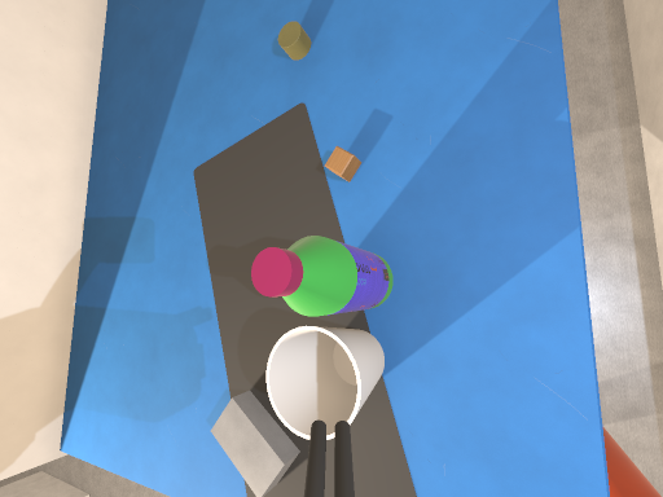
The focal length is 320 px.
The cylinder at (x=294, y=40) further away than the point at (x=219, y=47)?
no
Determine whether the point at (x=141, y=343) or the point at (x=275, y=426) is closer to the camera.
the point at (x=275, y=426)
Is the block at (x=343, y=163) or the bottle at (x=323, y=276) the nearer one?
the bottle
